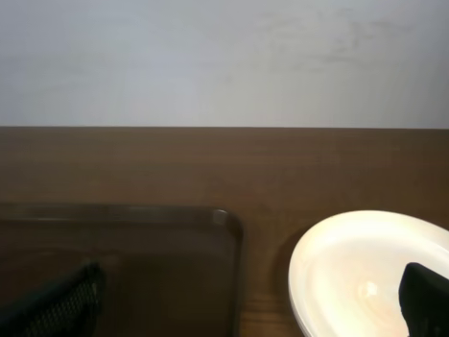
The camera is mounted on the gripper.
Input: The clean white plate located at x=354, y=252 sideways from the fingers: how far? No need to be exact.
Output: I'd say 0.11 meters right.
Input: Operator question: is the dark brown tray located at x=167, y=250 to the gripper's left in this view? True or false?
Output: true
